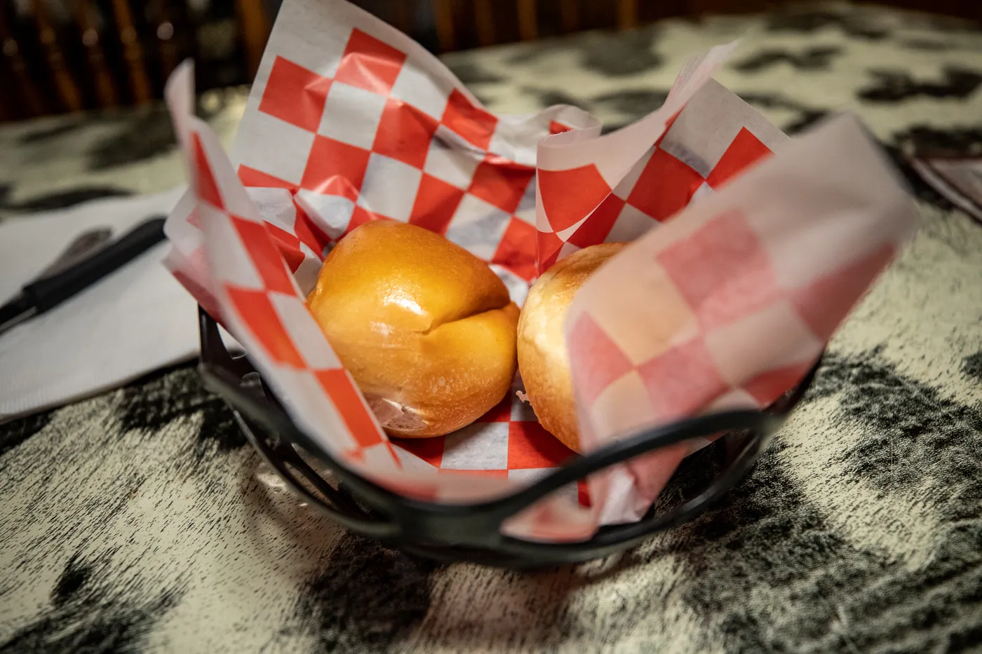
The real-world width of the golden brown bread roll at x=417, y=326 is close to seven centimetres.
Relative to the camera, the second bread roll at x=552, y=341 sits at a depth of thirty-one centimetres.
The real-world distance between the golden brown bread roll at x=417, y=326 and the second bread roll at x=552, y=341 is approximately five centimetres.
